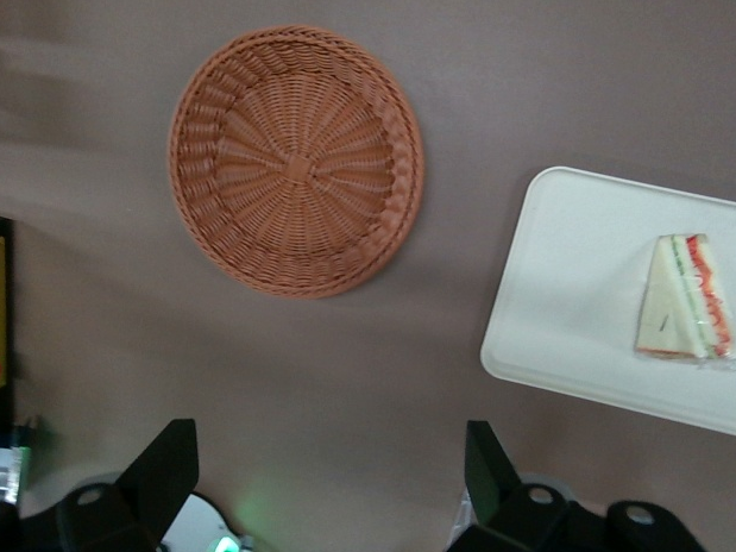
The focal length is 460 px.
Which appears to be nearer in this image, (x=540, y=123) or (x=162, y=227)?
(x=540, y=123)

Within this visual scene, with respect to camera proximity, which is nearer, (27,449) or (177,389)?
(177,389)

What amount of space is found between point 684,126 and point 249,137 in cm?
48.6

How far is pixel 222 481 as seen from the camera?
2.275 feet

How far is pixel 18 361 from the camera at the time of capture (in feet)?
2.28

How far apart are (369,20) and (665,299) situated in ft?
1.49

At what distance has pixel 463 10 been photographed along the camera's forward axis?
1.632 feet

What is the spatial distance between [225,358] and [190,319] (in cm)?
7.2

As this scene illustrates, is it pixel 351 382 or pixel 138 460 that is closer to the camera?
pixel 138 460

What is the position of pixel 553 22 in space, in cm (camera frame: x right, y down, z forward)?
(19.7, -27.0, 48.8)

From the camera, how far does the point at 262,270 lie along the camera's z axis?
56.3cm

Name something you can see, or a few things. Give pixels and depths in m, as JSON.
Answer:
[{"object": "tray", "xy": [582, 298], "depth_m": 0.551}, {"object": "basket", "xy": [299, 176], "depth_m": 0.552}, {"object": "sandwich", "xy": [685, 315], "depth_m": 0.485}]

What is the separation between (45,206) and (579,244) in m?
0.69

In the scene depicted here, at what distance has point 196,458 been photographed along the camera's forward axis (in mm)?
154

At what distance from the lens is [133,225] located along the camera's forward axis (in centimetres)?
61.4

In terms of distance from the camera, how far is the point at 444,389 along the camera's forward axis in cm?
60.6

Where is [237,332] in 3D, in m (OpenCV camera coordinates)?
(-0.179, 0.077, 0.630)

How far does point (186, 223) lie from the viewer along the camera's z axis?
54.9 cm
